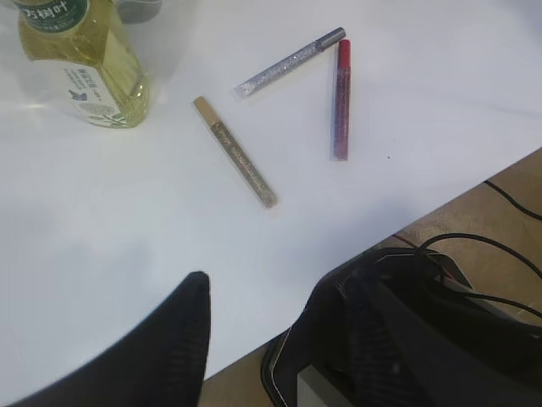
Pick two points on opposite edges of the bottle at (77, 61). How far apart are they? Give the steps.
Actual size ≈ 6.3 cm
Opposite edges: (46, 75), (126, 40)
Size in pixels = √((126 - 46)² + (75 - 40)²) = 87 px
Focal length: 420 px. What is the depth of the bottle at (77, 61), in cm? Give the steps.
Distance = focal length × actual size / size in pixels = 420 × 6.3 / 87 = 30.4 cm
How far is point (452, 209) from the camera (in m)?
1.238
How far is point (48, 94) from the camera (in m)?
0.411
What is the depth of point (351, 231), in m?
0.404
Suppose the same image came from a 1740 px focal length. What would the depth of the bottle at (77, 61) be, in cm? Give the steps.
Distance = focal length × actual size / size in pixels = 1740 × 6.3 / 87 = 126.0 cm
